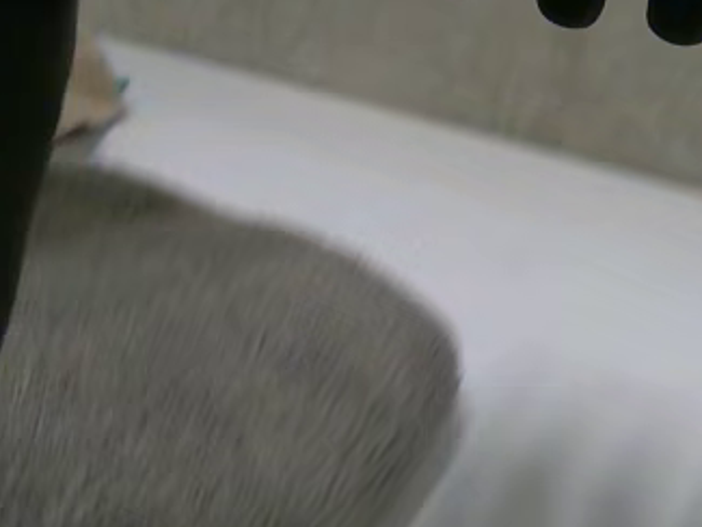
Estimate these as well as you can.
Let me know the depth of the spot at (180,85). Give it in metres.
That's 0.70 m.
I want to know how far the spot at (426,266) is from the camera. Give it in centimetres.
39 cm.
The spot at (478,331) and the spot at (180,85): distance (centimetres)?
About 44 cm.
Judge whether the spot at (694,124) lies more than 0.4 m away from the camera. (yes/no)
yes
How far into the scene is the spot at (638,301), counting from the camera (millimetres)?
Its depth is about 387 mm.
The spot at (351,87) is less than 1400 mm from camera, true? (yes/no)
yes
